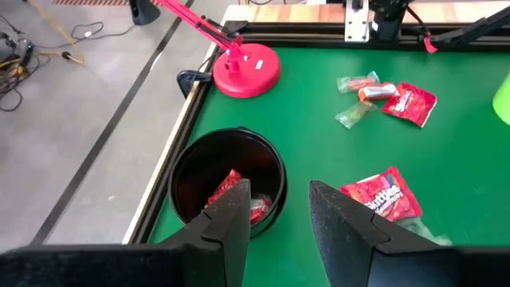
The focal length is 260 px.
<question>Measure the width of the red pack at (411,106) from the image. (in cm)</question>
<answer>Just about 6.7 cm.</answer>
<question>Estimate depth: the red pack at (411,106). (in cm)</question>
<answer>46.5 cm.</answer>
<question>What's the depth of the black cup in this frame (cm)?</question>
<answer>Close to 38.8 cm.</answer>
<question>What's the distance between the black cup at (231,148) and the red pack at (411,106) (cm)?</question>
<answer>Close to 33.6 cm.</answer>
